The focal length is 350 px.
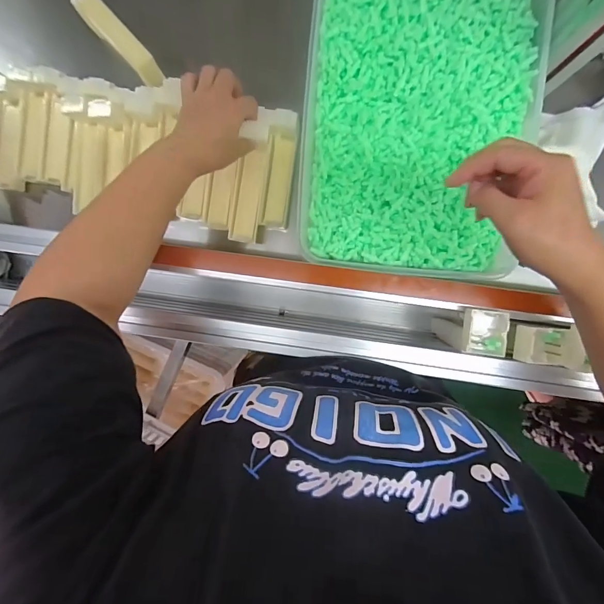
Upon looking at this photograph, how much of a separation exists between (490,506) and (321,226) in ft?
1.049

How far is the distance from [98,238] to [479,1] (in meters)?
0.452

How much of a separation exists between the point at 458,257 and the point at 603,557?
0.274m

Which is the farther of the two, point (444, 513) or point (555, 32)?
point (555, 32)

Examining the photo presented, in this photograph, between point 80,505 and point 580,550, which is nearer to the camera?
point 80,505

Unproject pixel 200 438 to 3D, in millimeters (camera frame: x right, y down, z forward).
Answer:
(-70, 94, 241)

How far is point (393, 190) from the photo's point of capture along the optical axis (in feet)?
1.428

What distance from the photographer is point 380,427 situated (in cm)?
24.8

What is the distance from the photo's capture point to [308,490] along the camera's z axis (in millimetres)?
212

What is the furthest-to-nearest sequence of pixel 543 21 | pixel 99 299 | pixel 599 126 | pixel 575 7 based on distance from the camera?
pixel 599 126, pixel 543 21, pixel 575 7, pixel 99 299

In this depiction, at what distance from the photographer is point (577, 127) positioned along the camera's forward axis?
43.8cm

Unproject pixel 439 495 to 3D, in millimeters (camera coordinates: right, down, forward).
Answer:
(84, 119, 216)

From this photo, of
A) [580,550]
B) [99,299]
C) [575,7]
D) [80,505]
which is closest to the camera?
[80,505]

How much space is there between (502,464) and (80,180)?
1.848 ft

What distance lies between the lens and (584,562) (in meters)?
0.185

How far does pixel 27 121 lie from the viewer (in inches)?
19.25

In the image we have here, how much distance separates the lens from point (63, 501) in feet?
0.531

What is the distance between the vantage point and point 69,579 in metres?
0.139

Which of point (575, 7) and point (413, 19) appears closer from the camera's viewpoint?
point (575, 7)

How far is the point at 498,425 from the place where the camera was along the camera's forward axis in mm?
1280

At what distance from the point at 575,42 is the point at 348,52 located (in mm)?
219

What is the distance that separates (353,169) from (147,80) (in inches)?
11.58

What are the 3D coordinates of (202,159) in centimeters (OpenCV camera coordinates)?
(-10.0, -14.3, 35.3)
